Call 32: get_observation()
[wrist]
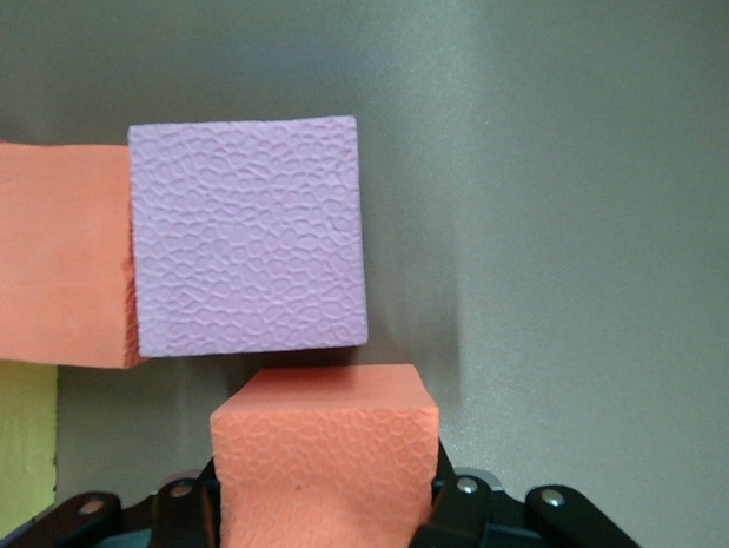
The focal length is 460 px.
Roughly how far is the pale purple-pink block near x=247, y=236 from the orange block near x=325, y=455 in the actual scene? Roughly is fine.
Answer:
about 6 cm
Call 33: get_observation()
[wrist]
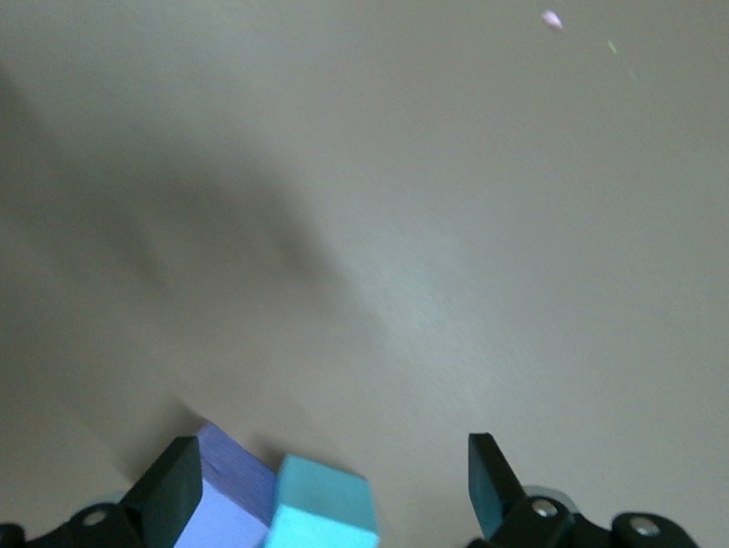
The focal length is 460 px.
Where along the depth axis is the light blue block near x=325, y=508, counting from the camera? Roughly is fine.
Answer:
about 27 cm
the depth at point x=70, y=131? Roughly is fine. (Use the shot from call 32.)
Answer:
about 18 cm
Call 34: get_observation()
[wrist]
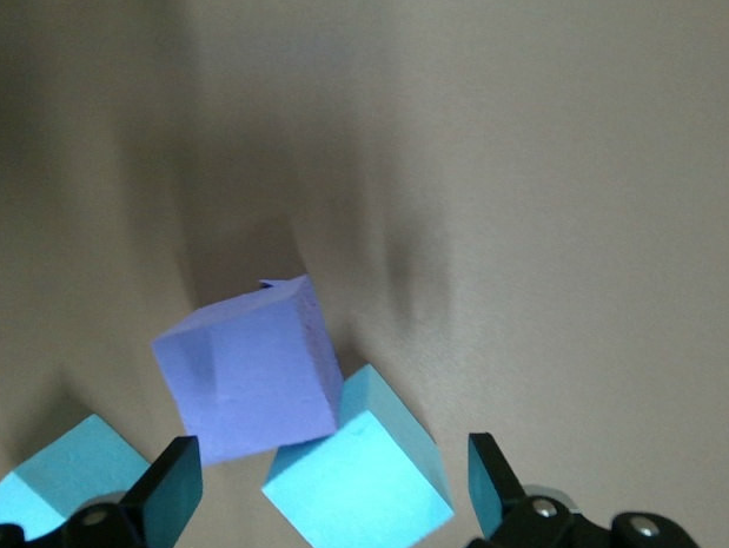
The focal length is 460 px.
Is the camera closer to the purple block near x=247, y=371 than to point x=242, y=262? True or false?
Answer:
true
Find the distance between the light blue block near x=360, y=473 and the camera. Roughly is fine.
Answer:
about 19 cm
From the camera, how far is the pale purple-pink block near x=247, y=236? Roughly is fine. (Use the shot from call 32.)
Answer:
about 12 cm
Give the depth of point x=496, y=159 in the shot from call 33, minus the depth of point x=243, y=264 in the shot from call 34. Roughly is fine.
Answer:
7 cm
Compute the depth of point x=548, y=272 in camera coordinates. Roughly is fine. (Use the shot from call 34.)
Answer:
about 23 cm
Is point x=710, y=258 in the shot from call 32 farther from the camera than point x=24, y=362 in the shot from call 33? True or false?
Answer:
false
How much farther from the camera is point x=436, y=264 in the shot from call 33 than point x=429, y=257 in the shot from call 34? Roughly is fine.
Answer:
8 cm
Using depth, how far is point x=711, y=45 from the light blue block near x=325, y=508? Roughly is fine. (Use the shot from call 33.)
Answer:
about 40 cm
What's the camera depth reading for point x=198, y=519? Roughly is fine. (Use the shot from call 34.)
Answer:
about 26 cm
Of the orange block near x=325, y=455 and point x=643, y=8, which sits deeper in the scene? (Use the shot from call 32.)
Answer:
point x=643, y=8
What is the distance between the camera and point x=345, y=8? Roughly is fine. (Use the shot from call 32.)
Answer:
about 18 cm
